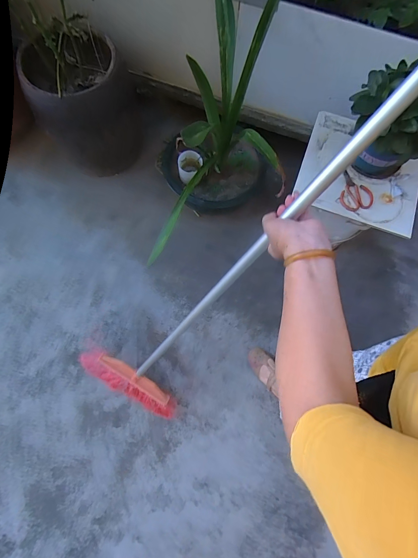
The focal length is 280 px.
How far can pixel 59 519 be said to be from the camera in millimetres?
1044

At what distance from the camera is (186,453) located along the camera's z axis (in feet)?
3.635

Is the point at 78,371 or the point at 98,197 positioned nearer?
the point at 78,371

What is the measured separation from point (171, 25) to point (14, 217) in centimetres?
109.2

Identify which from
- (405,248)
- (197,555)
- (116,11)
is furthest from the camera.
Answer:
(405,248)

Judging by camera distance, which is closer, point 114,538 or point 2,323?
point 114,538

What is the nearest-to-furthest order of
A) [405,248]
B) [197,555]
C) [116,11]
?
[197,555], [116,11], [405,248]

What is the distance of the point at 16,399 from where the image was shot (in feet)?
3.765

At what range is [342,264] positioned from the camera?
1326mm

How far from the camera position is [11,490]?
1.061 m

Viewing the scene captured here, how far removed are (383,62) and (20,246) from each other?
1.643m

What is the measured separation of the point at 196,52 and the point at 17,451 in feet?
5.763

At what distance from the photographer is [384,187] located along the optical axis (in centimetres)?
98.4

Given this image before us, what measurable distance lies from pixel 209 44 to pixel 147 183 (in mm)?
608

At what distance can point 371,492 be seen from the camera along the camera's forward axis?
0.168 meters

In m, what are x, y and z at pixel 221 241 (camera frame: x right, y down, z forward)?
(0.061, -0.181, 1.393)

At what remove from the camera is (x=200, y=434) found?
1.126 m

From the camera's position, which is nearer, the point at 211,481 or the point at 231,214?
the point at 211,481

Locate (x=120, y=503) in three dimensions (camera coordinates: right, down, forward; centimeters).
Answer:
(-33.1, 83.9, 106.5)

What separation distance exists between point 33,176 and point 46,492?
4.570ft

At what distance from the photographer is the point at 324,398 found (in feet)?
0.873

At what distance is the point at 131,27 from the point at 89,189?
693 millimetres

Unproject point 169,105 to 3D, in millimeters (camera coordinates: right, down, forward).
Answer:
(-198, -861, 1411)
